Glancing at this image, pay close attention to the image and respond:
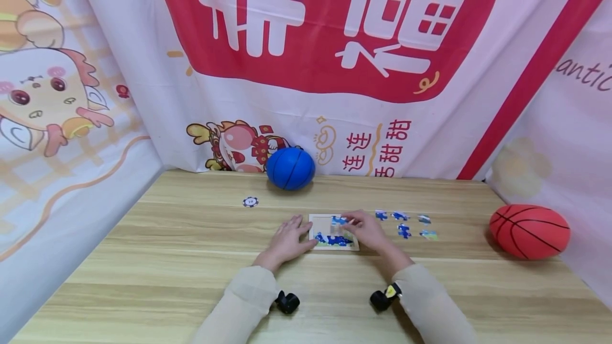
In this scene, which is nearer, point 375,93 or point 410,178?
point 375,93

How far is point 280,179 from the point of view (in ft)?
1.94

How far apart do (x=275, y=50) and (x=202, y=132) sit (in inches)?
13.11

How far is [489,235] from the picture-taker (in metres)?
0.55

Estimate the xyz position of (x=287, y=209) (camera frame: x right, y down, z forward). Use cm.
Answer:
(-6.0, 10.9, 59.8)

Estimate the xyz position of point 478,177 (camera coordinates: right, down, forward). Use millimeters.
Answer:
(544, 21, 746)

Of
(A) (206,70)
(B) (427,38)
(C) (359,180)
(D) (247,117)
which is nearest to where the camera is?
(B) (427,38)

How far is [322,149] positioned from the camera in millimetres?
685

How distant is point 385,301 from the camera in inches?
15.52

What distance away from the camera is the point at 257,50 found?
48.8cm

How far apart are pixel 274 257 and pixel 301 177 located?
240 millimetres

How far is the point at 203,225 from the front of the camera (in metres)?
0.55

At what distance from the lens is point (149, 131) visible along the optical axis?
0.61 m

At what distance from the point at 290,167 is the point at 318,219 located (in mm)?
161

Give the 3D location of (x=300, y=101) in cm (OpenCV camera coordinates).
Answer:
(-2.7, -19.5, 57.8)

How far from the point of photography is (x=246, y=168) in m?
0.71

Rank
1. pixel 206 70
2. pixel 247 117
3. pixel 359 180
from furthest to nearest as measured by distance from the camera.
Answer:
pixel 359 180 → pixel 247 117 → pixel 206 70

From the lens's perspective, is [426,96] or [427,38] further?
[426,96]

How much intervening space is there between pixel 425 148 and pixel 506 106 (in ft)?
0.72

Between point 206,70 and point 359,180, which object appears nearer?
point 206,70

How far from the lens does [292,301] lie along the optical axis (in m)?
0.39

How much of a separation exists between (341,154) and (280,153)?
203 mm

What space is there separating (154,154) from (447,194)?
2.861 feet
